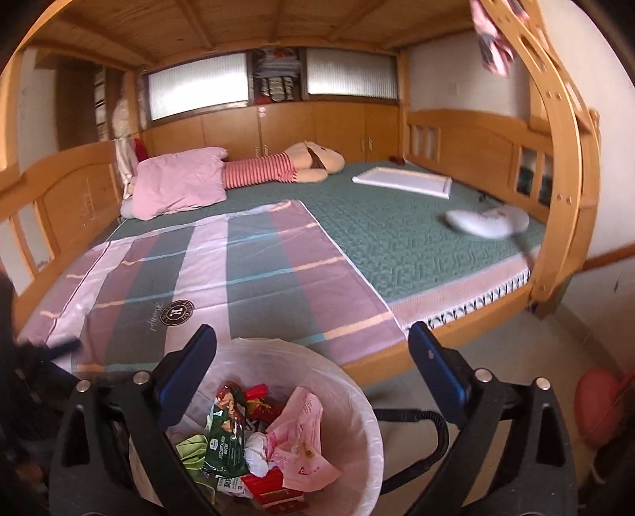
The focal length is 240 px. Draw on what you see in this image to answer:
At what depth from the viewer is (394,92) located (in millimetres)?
1505

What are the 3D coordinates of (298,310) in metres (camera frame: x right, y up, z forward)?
(-0.030, -0.098, 0.444)

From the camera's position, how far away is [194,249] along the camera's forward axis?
2.195ft

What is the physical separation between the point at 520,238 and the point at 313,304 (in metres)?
0.75

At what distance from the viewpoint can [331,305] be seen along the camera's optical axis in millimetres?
451

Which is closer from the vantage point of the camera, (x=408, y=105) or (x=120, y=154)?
(x=120, y=154)

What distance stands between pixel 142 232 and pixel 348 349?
932mm

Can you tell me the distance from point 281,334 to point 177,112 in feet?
5.48

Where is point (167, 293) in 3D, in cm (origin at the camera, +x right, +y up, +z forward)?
(-34.0, -8.2, 49.1)

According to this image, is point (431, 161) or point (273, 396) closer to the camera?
point (273, 396)

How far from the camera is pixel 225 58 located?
3.773 ft

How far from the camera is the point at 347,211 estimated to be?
0.86 m

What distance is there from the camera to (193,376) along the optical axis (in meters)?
0.09

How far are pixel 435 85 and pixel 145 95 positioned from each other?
6.443 ft

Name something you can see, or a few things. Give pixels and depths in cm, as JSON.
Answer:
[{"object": "pink plastic bag", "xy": [306, 437], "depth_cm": 21.9}, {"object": "green snack bag", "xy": [222, 441], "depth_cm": 21.0}]

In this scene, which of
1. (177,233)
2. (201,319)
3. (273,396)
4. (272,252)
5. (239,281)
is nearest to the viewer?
(273,396)

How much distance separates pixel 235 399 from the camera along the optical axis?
0.25m

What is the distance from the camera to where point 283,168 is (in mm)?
1241
